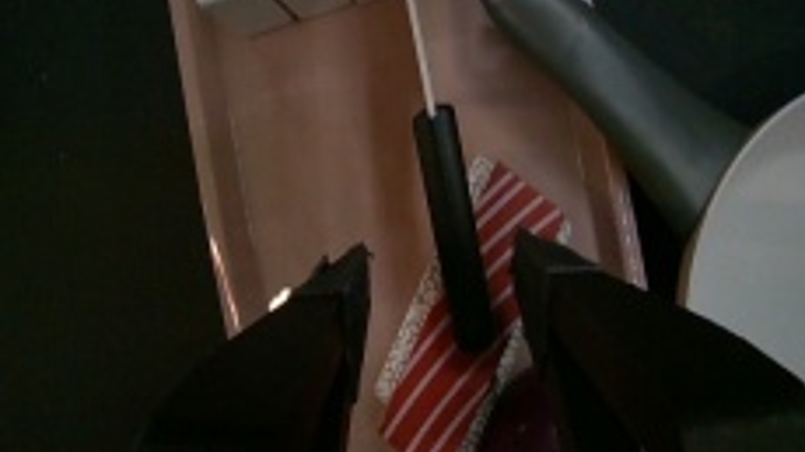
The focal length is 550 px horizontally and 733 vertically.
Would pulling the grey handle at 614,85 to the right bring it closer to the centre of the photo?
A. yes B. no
B

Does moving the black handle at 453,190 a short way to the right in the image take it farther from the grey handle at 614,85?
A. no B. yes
A

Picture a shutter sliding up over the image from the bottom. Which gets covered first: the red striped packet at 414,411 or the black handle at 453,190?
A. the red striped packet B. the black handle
A

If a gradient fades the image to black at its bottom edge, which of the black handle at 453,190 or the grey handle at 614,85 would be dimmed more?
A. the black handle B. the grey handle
A

